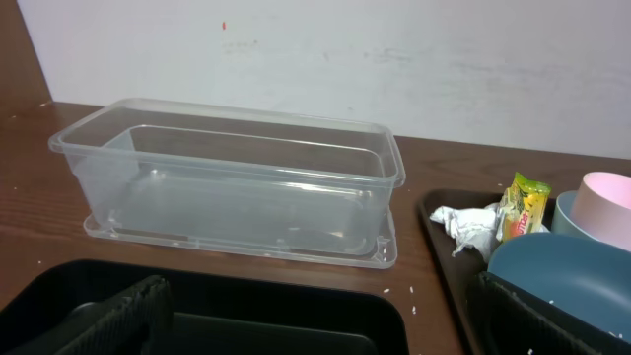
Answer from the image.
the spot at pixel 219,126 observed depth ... 39.5 cm
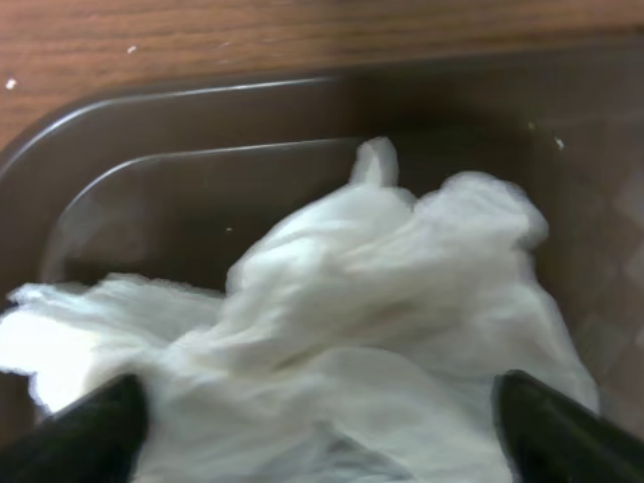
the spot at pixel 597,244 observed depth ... 11.3 cm
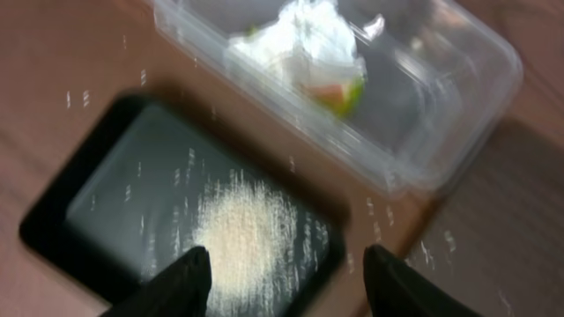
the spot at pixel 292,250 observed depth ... 31.1 cm
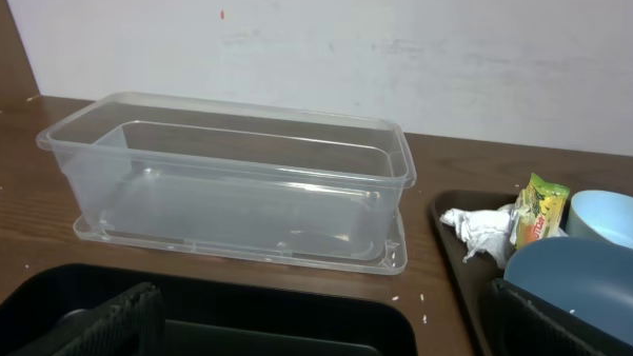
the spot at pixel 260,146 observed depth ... 40.5 cm
